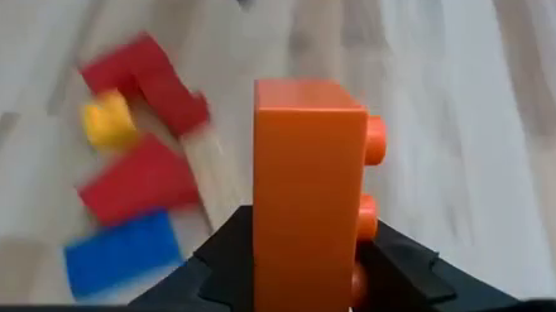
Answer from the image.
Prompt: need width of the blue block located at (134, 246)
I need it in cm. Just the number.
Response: 3.4

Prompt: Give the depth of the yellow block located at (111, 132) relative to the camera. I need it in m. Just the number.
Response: 0.289

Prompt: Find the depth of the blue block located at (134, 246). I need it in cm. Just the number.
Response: 24.3

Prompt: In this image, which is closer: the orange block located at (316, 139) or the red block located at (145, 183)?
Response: orange block

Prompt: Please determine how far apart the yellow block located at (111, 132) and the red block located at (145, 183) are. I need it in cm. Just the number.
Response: 5.9

